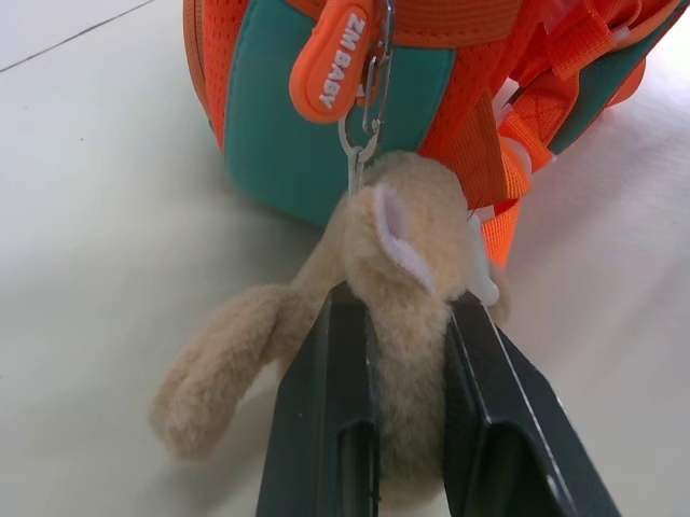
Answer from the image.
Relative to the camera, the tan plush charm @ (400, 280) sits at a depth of 7.5 centimeters.
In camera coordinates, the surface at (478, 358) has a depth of 6.5 centimeters.
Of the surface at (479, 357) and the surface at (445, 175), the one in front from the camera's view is the surface at (479, 357).
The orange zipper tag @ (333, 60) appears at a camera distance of 7.9 centimeters.
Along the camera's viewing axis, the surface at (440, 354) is 7.1 centimeters out.
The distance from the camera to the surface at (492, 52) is 9.6 centimeters.
